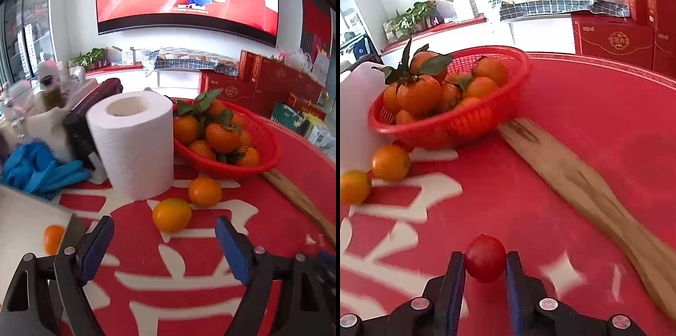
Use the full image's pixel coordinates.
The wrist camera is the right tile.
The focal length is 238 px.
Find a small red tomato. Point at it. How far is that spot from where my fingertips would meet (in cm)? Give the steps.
Where the fingertips would meet: pixel (487, 262), depth: about 12.9 cm
Small red tomato: pixel (484, 259), depth: about 11.0 cm
Ahead = object depth - fingertip depth = 11.0 - 12.9 = -1.9 cm
Right of the fingertips: about -0.1 cm
Down from the fingertips: about -0.7 cm
Total distance = sqrt(ahead^2 + right^2 + down^2) = sqrt((-1.9)^2 + (-0.1)^2 + (-0.7)^2) = 2.0 cm
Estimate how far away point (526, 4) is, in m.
1.016
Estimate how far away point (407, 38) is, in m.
1.508
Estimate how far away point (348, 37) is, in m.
1.518
